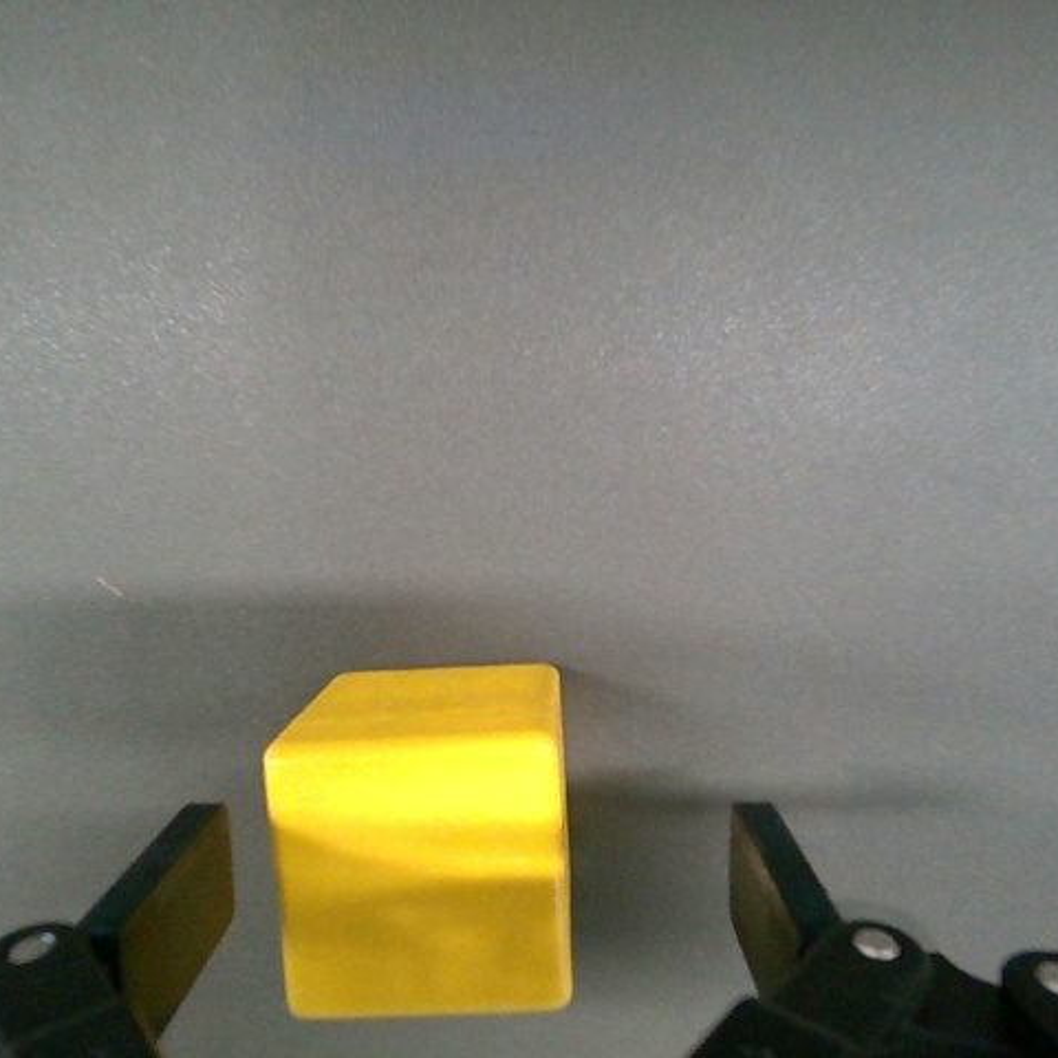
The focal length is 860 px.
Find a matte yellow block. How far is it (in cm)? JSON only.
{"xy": [417, 794], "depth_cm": 13.1}
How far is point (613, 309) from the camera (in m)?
0.179
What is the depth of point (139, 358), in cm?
18.2
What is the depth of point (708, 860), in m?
0.188
